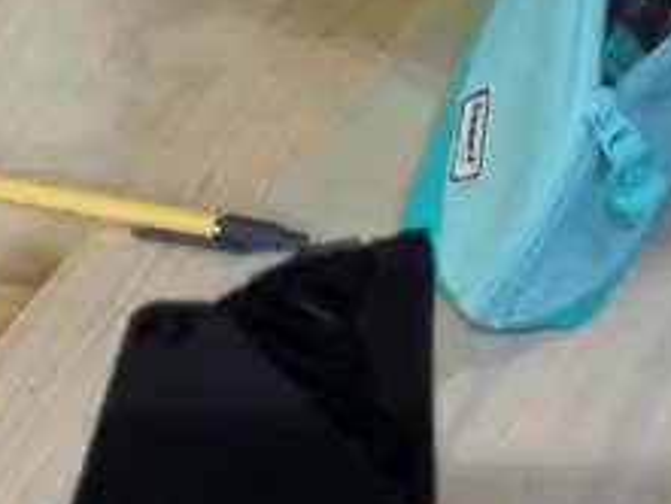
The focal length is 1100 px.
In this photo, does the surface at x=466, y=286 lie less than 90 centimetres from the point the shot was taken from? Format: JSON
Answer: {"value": true}
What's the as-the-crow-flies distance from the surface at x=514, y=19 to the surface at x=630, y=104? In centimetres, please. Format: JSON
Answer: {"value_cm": 5.1}
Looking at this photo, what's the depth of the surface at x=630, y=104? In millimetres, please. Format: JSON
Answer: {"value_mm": 332}
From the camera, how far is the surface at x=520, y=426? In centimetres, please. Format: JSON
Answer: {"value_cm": 39.6}
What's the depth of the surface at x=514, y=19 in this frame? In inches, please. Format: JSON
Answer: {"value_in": 14.0}
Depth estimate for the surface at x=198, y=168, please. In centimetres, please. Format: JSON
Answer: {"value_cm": 42.7}
